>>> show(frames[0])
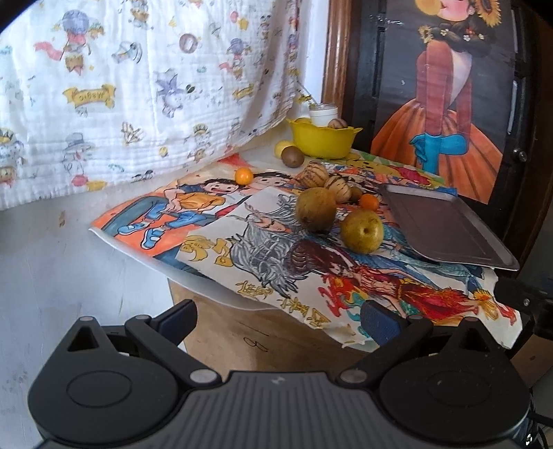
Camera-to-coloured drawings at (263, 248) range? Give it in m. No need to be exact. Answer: 0.27 m
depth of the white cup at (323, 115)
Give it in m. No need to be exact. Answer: 0.63 m
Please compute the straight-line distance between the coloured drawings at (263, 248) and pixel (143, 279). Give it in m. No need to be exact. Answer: 0.27 m
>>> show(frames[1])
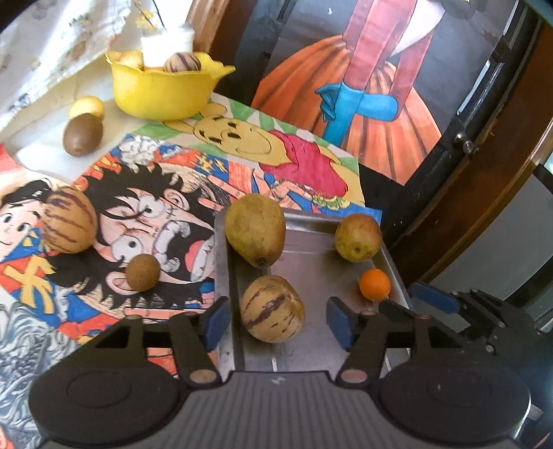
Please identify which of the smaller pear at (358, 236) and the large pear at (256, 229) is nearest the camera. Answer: The large pear
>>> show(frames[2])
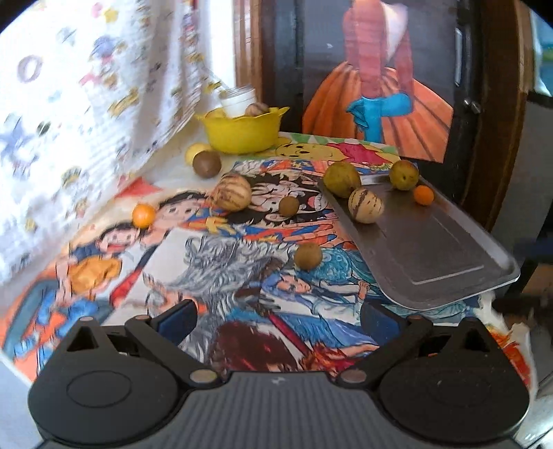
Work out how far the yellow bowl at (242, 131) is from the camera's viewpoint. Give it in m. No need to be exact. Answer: 0.51 m
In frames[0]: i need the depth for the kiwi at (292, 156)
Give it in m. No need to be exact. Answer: 0.58 m
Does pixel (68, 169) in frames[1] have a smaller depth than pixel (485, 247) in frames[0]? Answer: Yes
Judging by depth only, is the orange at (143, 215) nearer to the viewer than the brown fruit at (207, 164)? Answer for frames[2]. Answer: Yes
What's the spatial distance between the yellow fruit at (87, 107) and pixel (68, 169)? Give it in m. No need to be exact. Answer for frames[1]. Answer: 0.10 m
